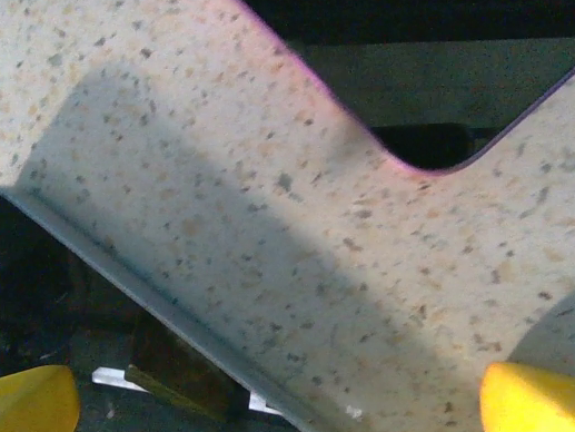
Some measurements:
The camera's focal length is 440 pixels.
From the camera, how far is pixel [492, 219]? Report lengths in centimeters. 9.2 centimeters.
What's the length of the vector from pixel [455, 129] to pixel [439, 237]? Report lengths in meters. 0.023 meters.
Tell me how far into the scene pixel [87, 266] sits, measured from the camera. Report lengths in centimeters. 11.1 centimeters.
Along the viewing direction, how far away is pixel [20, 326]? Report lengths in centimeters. 11.6 centimeters.
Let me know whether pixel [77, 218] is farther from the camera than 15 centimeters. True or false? False.
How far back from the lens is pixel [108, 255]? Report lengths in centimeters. 11.4 centimeters.
